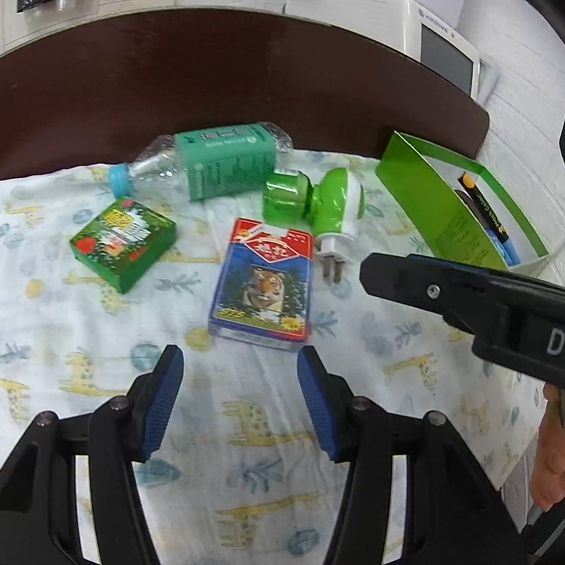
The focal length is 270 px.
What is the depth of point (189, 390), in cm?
13.6
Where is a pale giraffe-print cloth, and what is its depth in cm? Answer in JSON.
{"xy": [38, 347], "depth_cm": 13.3}
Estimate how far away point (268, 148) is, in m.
0.190
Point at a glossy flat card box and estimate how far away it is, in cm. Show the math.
Pixel: (262, 283)
Opposite edges: (220, 273), (311, 292)
Size in the image = √((311 - 220)² + (292 - 273)²) = 93 px
Real size ≈ 5.7 cm
Depth = focal length × real size / size in the image = 270 × 5.7 / 93 = 16.5 cm
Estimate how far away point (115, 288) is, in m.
0.165
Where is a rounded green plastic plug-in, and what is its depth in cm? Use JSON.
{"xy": [315, 205], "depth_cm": 18.5}
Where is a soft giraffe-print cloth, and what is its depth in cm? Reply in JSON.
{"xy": [24, 370], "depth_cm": 12.3}
